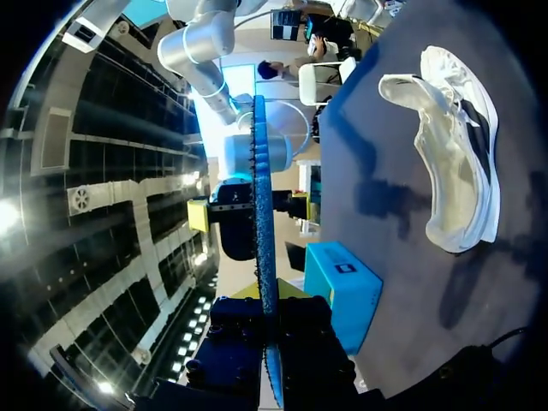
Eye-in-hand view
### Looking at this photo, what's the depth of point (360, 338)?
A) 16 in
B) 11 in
A) 16 in

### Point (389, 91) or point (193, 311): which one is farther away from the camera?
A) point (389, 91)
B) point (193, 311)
B) point (193, 311)

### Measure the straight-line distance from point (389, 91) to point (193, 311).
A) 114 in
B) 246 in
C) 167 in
B) 246 in

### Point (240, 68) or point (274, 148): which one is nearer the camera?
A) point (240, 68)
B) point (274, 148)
B) point (274, 148)

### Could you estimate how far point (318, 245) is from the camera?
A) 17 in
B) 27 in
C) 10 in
B) 27 in

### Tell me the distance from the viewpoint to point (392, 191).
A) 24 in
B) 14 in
B) 14 in

